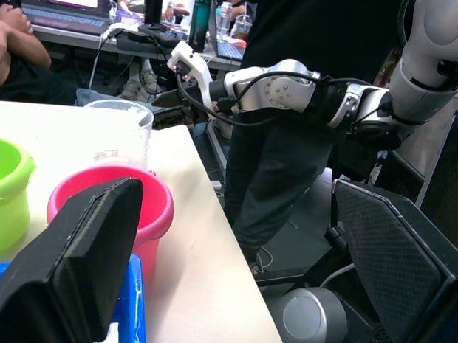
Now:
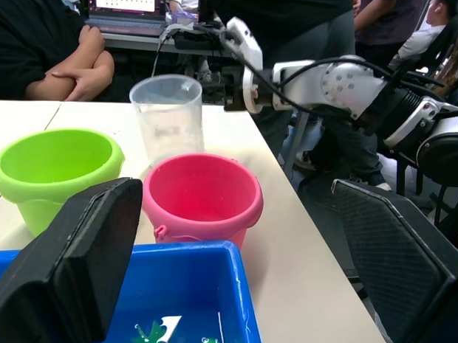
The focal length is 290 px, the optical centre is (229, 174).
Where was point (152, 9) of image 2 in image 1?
[94, 5]
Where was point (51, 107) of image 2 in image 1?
out of view
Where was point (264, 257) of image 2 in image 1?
[180, 265]
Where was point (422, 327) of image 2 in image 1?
on the gripper
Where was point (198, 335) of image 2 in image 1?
out of view
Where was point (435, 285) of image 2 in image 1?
on the gripper
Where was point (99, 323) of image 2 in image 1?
on the gripper
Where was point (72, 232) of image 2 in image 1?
on the gripper
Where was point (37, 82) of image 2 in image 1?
out of view
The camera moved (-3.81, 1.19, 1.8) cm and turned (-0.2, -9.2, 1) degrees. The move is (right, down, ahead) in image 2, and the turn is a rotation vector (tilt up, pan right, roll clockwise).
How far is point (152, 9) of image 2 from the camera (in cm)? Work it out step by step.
Same point in image 1: (94, 5)
Lens distortion: small
Without the rotation = (94, 5) rotated by (0.2, 9.2, -1) degrees = (144, 15)
Parallax in x = 144 - 152 = -8 px, too small to triangulate
Depth ≈ 109.4 cm
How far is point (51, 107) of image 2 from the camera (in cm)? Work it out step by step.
Same point in image 1: out of view, so can't triangulate
Depth ≈ 56.7 cm
